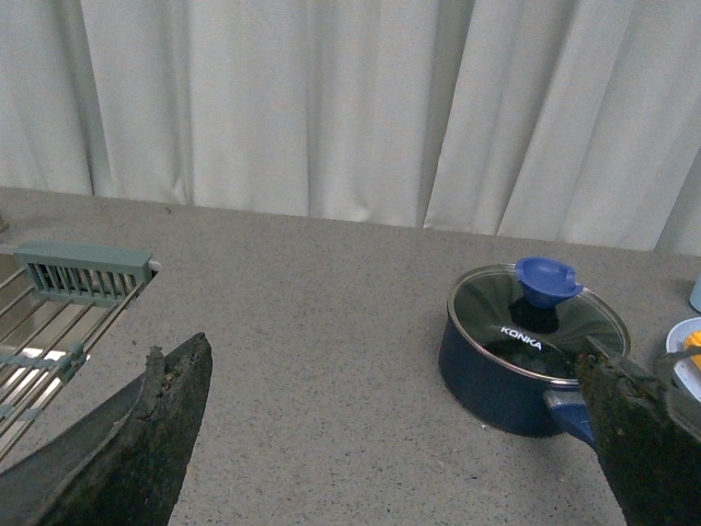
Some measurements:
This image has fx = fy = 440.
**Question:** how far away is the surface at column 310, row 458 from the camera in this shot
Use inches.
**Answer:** ~14.7 in

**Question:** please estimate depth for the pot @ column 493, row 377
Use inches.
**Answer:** ~14.9 in

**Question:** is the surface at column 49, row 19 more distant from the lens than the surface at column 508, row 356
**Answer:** Yes

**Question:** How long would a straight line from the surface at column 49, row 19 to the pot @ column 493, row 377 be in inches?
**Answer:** ~29.8 in

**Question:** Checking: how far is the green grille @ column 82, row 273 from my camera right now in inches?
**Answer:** ~24.4 in

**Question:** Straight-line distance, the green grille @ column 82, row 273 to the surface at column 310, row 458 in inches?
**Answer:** ~17.9 in

